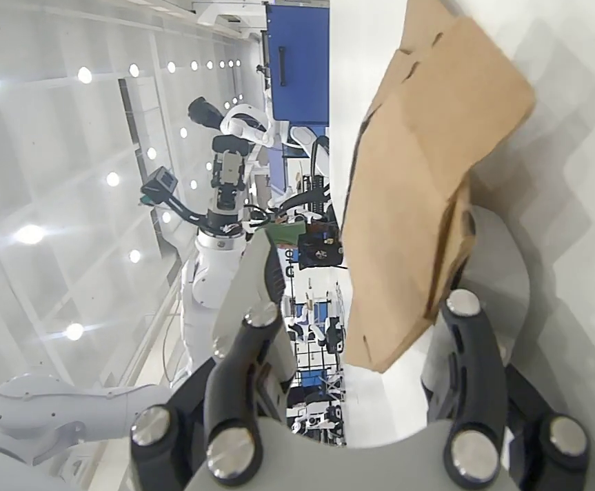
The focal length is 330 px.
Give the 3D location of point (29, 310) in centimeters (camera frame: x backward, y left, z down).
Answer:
(-446.3, 326.0, 80.9)

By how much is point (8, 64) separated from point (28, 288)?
8.896 ft

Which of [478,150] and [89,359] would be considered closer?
[478,150]

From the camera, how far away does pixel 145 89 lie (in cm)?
612.2

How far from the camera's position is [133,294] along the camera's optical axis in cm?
603.2

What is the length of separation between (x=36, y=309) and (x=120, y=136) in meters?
2.867

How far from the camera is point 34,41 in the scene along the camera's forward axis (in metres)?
4.428

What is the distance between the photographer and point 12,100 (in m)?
4.231

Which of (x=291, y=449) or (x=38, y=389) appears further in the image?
(x=38, y=389)

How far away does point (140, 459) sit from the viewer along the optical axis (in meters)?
0.072

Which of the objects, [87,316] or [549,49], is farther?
[87,316]

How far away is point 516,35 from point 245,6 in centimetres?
713.7

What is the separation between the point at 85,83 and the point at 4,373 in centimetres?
395.1

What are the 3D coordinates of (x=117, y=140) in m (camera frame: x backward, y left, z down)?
(-5.700, 2.850, -1.688)

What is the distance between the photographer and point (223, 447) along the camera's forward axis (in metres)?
0.062

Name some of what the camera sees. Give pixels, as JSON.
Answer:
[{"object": "carton", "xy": [429, 157]}]

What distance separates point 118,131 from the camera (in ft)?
18.668

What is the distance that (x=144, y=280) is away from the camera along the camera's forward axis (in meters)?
6.245
